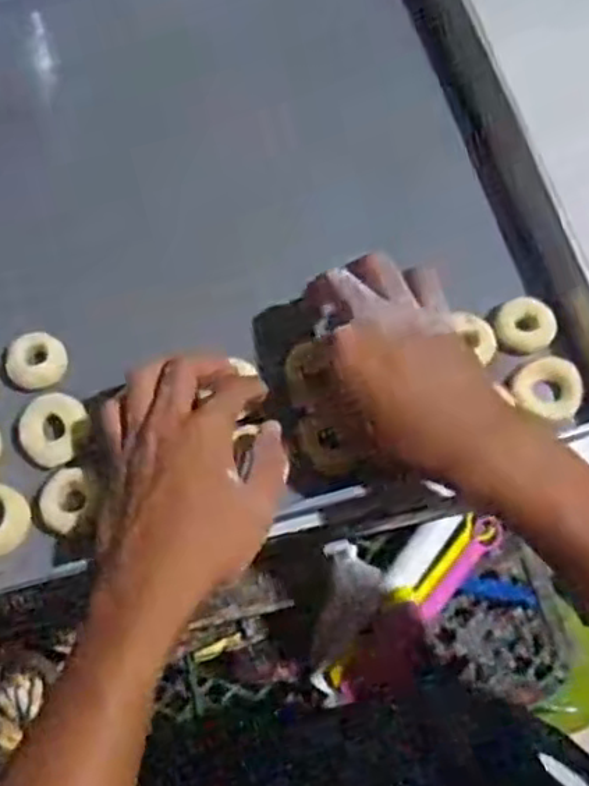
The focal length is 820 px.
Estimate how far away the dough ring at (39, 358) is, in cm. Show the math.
Edges: (3, 361), (68, 361)
Physical size ≈ 4.3 cm
Apparent size = 68 - 3 = 65 px
Distance from the camera = focal length * physical size / apparent size = 820 * 4.3 / 65 = 54.2 cm
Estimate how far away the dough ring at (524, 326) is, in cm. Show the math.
Edges: (490, 321), (557, 321)
Physical size ≈ 4.4 cm
Apparent size = 557 - 490 = 67 px
Distance from the camera = focal length * physical size / apparent size = 820 * 4.4 / 67 = 53.9 cm
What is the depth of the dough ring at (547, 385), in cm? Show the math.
Edges: (509, 389), (584, 389)
Physical size ≈ 4.8 cm
Apparent size = 584 - 509 = 75 px
Distance from the camera = focal length * physical size / apparent size = 820 * 4.8 / 75 = 52.5 cm
